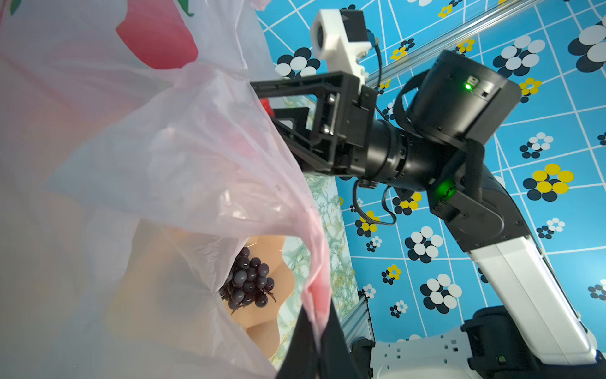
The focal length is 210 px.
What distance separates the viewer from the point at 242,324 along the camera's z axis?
1.117 feet

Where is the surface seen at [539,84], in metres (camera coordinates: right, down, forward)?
(0.617, -0.235, 0.582)

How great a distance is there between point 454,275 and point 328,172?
2.265 feet

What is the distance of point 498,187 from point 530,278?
0.331ft

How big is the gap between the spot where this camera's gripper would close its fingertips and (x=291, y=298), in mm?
433

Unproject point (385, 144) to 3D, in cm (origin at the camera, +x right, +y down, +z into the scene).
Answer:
(6.1, -2.6, 18.8)

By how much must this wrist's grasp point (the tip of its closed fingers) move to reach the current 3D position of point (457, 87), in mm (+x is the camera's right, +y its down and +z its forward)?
(114, -118, 77)

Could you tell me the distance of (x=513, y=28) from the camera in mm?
620

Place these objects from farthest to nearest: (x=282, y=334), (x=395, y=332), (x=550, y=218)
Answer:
1. (x=395, y=332)
2. (x=550, y=218)
3. (x=282, y=334)

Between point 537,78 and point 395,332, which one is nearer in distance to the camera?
point 537,78

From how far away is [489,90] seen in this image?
16.4 cm

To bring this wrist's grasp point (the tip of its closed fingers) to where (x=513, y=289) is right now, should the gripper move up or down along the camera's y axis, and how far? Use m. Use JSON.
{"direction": "down", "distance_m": 0.065}

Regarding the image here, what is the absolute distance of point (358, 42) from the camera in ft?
0.610

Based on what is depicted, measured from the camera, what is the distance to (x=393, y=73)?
77.9cm

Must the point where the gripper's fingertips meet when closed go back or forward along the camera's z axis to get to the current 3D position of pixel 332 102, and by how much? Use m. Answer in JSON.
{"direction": "forward", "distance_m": 0.054}

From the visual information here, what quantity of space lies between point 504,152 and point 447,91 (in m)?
0.614

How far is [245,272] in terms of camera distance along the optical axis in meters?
0.316

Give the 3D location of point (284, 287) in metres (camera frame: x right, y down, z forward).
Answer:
(-0.058, 0.189, 0.383)

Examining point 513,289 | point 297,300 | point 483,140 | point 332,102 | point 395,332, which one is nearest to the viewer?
point 332,102

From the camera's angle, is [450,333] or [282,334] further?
[282,334]

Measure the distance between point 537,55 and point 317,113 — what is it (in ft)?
2.632

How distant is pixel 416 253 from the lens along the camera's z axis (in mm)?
710

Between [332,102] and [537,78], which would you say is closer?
[332,102]

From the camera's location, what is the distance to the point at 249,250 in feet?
1.283

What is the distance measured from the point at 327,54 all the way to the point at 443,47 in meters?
0.710

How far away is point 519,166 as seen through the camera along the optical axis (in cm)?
59.1

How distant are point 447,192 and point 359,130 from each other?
11.3cm
